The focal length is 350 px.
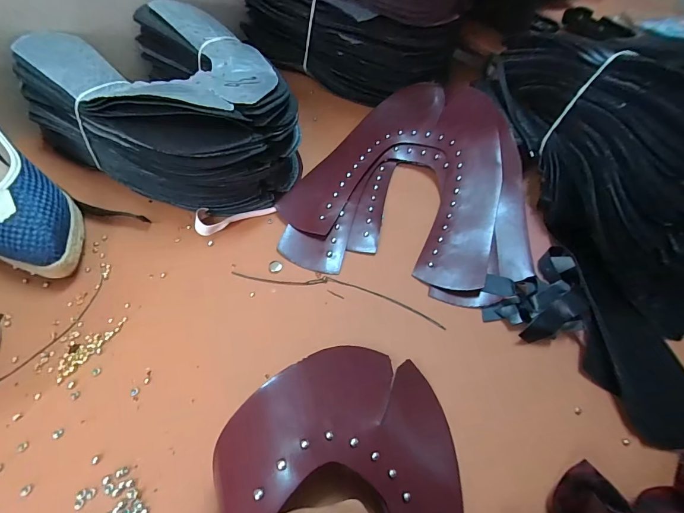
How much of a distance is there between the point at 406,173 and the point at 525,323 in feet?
0.71

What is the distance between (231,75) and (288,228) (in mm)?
166

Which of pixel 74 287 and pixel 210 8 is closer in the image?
pixel 74 287

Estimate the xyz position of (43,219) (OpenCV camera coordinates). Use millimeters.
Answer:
(-254, -31, 300)

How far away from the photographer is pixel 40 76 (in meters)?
0.34

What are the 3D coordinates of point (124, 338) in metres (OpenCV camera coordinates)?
(-0.184, 0.069, 0.298)

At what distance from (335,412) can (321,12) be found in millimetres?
468

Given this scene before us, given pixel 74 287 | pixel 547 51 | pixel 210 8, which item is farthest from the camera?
pixel 210 8

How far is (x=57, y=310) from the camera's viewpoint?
30.6 centimetres

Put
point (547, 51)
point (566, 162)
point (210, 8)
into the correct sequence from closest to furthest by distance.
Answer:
point (566, 162)
point (547, 51)
point (210, 8)

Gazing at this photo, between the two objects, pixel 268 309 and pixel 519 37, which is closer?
pixel 268 309

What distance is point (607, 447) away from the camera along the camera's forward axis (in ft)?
0.91

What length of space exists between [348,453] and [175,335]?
0.18 metres

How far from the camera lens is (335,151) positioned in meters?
0.43

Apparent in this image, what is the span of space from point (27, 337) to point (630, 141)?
1.804 ft

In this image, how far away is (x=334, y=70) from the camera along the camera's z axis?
48.7 cm

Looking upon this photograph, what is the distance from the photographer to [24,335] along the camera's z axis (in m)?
0.29

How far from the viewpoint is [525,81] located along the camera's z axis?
47.1 cm

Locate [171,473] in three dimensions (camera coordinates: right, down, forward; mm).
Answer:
(-120, 153, 249)

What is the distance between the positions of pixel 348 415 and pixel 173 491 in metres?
0.13

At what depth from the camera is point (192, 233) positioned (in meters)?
0.36

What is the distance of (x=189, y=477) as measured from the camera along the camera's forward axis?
0.25 meters
